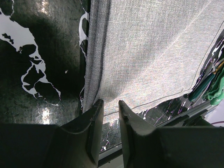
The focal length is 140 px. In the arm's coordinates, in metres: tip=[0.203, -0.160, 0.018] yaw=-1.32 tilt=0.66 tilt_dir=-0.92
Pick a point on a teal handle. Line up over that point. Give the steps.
Teal handle: at (202, 85)
Where the gripper would land: (106, 99)
Offset right in the image ≈ 0.270 m
Offset up in the image ≈ -0.087 m, after correcting for the viewing angle (in raw pixels, the point is above the landing spot)
Image right, in the arm's axes = (cos(yaw), sin(yaw)) = (cos(-1.32), sin(-1.32)) = (0.248, -0.969)
Image up, in the arm's axes = (-sin(yaw), cos(yaw)) = (0.969, 0.248)
Move = offset right · image right + offset up · image up = 0.270 · (0.248, -0.969) + (-0.087) · (0.969, 0.248) = (-0.017, -0.283) m
Goal = tip + move = (0.203, -0.160) + (-0.017, -0.283) = (0.186, -0.443) m
Length of the move = √((-0.017)² + (-0.283)²) = 0.284 m
Already lined up (within 0.02 m)? 0.284 ≥ 0.02, so no
